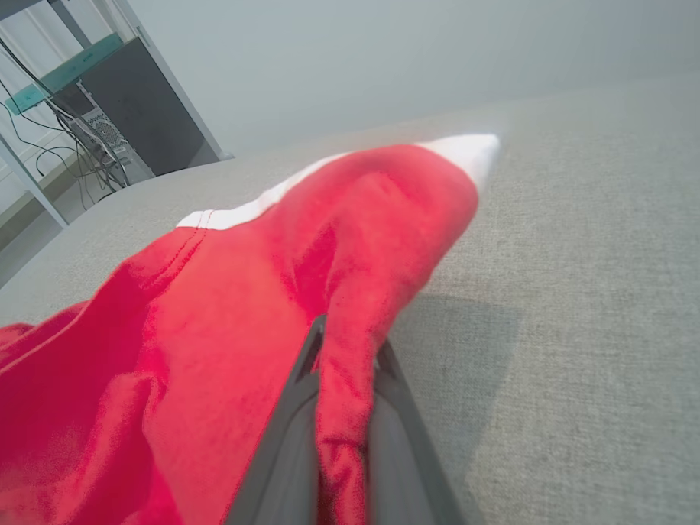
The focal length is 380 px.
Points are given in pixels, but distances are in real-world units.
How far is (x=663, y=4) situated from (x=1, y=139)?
1532mm

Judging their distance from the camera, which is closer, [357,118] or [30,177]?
[357,118]

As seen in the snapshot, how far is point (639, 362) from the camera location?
13.1 cm

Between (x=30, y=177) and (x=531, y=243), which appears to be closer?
(x=531, y=243)

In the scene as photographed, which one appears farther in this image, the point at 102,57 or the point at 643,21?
the point at 102,57

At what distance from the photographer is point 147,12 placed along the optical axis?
66.0 centimetres

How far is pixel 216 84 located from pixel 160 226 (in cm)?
45.5

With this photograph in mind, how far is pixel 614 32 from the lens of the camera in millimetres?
488

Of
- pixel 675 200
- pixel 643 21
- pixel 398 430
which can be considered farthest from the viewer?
pixel 643 21

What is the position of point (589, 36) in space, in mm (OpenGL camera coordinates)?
(307, 290, -499)

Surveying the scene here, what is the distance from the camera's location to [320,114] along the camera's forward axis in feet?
2.32

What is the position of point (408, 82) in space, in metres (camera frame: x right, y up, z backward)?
(0.092, 0.282, -0.616)

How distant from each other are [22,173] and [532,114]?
145.6 cm

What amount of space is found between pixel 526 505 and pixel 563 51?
0.59 metres

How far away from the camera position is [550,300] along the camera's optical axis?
161mm

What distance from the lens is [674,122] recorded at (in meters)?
0.22

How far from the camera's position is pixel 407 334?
0.18 metres

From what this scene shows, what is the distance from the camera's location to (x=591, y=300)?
6.08 inches

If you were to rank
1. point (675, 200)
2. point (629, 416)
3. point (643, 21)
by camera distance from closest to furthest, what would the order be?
point (629, 416)
point (675, 200)
point (643, 21)

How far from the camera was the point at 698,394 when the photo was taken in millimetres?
118

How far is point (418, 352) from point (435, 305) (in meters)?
0.03

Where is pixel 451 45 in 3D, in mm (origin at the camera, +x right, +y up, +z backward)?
(144, 310, -561)

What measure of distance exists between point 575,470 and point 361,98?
64.5cm
